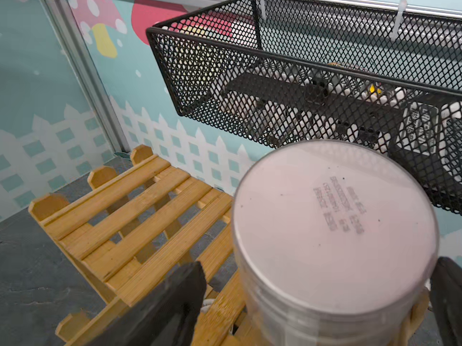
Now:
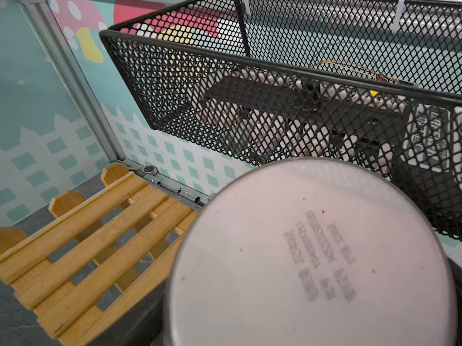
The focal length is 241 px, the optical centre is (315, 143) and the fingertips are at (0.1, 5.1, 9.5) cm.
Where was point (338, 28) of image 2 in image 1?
[344, 34]
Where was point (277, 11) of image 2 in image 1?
[290, 17]
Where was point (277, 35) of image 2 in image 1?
[288, 38]
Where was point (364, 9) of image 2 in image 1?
[367, 19]
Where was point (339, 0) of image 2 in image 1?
[346, 10]
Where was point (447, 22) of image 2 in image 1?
[438, 33]
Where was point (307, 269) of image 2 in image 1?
[329, 212]
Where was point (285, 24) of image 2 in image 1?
[296, 28]
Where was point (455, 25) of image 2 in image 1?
[444, 36]
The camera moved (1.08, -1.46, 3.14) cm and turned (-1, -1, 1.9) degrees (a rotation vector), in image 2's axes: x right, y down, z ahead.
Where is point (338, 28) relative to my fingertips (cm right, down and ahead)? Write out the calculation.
Match in image 1: (344, 34)
Lens distortion: small
Without the rotation = (344, 34) rotated by (1, 1, -1.9) degrees = (345, 28)
Disparity in x = 345 - 338 = 7 px, too small to triangulate
Depth ~ 25.6 cm
Right of the camera ~ 2.4 cm
Down from the camera ~ -11.4 cm
From the fingertips = (right, down, depth) - fingertips = (2.4, -11.4, 25.6) - (0.1, 5.1, 9.5) = (2.3, -16.5, 16.1) cm
Between the fingers? no
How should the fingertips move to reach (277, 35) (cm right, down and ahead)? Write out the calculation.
Match in image 1: (288, 38)
Lens distortion: small
Without the rotation = (288, 38) rotated by (1, 1, -1.9) degrees = (289, 34)
Disparity in x = 289 - 277 = 12 px
Pixels from centre = 289 - 315 = -26 px
Depth = (focal length * move right - pixels from centre * move ahead) / disparity = (241 * 1.08 - (-26) * 3.14) / 12 = (260.28 - (-81.64)) / 12 = 341.92 / 12 = 28.5 cm
Right of the camera ~ -4.6 cm
Down from the camera ~ -11.9 cm
From the fingertips = (right, down, depth) - fingertips = (-4.6, -11.9, 28.5) - (0.1, 5.1, 9.5) = (-4.7, -17.0, 19.0) cm
Between the fingers? no
